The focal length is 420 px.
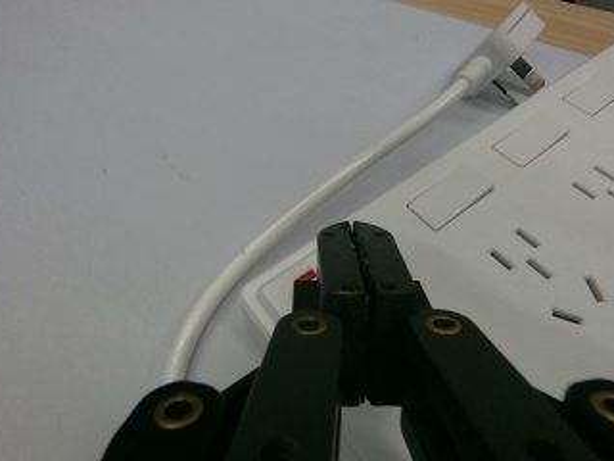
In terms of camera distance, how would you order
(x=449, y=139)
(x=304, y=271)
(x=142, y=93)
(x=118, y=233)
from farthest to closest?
(x=142, y=93) → (x=449, y=139) → (x=118, y=233) → (x=304, y=271)

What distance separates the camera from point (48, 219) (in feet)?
0.57

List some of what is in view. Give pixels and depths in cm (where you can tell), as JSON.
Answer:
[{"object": "small red switch", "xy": [306, 279]}, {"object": "strip", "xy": [582, 193], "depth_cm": 13.9}]

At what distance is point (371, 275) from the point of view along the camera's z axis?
0.08 metres

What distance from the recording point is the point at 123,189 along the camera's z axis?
18.2 cm

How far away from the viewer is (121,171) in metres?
0.19

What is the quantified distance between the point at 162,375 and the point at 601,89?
202 millimetres

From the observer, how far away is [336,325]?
70mm

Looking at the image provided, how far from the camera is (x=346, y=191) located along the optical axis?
0.17 meters

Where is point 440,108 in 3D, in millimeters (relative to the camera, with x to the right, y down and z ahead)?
(55, -50, 169)

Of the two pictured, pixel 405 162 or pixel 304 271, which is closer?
pixel 304 271

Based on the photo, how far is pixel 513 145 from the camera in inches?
6.01

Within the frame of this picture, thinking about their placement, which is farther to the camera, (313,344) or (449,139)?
(449,139)

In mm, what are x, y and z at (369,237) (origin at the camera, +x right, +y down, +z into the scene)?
(14, 2, 94)

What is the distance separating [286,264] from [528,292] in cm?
7.2

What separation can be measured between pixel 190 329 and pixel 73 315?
1.80 inches

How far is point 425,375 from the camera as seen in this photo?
0.212 ft

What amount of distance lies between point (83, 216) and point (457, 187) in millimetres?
148
